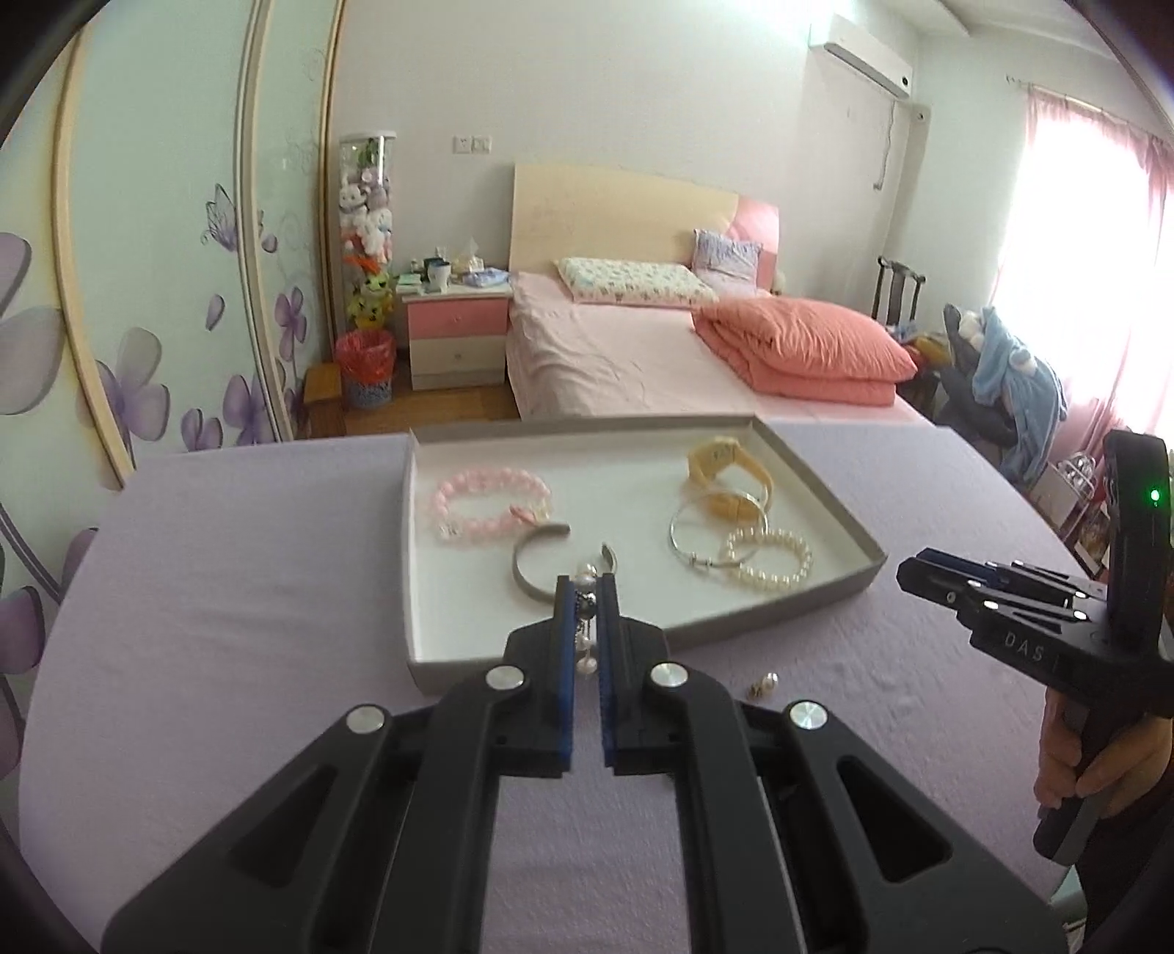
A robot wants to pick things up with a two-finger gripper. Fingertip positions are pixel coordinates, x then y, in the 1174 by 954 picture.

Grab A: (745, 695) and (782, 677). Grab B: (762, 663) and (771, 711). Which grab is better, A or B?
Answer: B

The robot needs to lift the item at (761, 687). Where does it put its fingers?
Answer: [[758, 666], [770, 707]]

